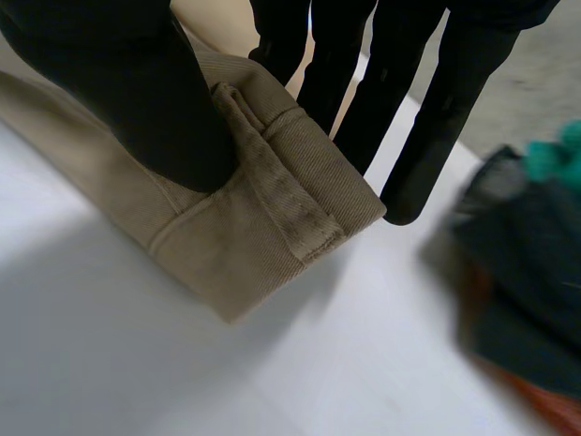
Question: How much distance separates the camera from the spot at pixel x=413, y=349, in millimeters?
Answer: 185 mm

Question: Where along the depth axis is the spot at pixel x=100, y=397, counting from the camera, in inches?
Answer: 3.9 in

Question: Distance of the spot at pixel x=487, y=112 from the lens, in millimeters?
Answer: 538 mm

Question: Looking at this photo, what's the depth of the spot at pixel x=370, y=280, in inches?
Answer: 7.9 in

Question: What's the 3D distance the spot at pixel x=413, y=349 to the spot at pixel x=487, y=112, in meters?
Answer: 0.474 m

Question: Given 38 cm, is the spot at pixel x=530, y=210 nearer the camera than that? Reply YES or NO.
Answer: YES

